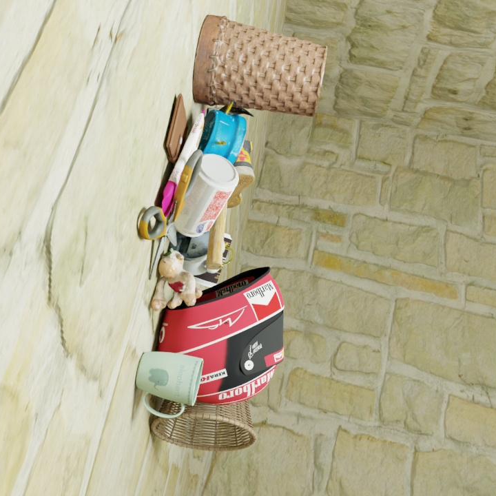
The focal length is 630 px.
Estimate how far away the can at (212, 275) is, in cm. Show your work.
Edges: (230, 235), (201, 288)
Physical span ≈ 14.0 cm
Span in the image = √((230 - 201)² + (288 - 235)²) = 60 px
Distance = focal length · physical span / span in the image = 630 · 14.0 / 60 = 147.0 cm
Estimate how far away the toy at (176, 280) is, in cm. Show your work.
Edges: (171, 249), (171, 309)
Physical span ≈ 10.2 cm
Span in the image = 309 - 249 = 60 px
Distance = focal length · physical span / span in the image = 630 · 10.2 / 60 = 107.1 cm
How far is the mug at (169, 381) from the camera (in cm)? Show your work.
Edges: (135, 382), (201, 382)
Physical span ≈ 11.3 cm
Span in the image = 201 - 135 = 66 px
Distance = focal length · physical span / span in the image = 630 · 11.3 / 66 = 107.9 cm
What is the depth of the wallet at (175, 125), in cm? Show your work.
Edges: (182, 97), (168, 161)
Physical span ≈ 10.3 cm
Span in the image = √((182 - 168)² + (161 - 97)²) = 66 px
Distance = focal length · physical span / span in the image = 630 · 10.3 / 66 = 98.3 cm
